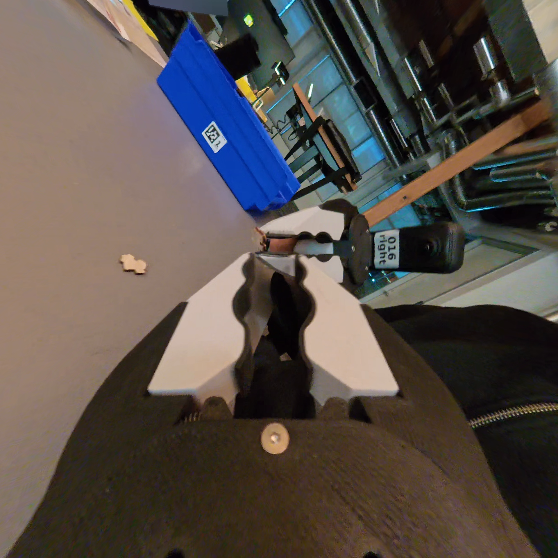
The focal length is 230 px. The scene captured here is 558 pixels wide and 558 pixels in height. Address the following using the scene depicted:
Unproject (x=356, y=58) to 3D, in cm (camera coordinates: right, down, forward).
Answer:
(162.6, -464.6, 493.4)

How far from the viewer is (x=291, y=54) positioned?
4663 millimetres

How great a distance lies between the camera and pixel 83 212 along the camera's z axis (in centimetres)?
15.5

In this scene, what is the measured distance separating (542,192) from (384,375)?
12.251 feet

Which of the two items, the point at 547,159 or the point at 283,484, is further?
the point at 547,159

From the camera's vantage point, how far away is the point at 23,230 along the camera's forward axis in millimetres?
120

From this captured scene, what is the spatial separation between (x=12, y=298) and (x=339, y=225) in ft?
0.696

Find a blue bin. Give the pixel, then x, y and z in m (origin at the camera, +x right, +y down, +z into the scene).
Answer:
(229, 126), at (-0.084, -0.259, 0.398)

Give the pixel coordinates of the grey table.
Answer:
(90, 181)

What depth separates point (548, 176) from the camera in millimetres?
1982

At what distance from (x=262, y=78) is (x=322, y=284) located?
613.2cm

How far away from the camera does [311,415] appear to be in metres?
0.193

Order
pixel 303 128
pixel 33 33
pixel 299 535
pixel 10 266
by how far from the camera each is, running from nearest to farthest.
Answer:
pixel 299 535
pixel 10 266
pixel 33 33
pixel 303 128

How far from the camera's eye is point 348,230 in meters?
0.224

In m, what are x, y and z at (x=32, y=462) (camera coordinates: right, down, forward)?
(-0.089, 0.066, 0.084)

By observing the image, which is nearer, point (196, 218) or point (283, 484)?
point (283, 484)

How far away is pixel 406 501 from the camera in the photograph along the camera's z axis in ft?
0.138

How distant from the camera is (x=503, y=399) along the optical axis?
0.186m

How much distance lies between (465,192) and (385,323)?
179.56 inches
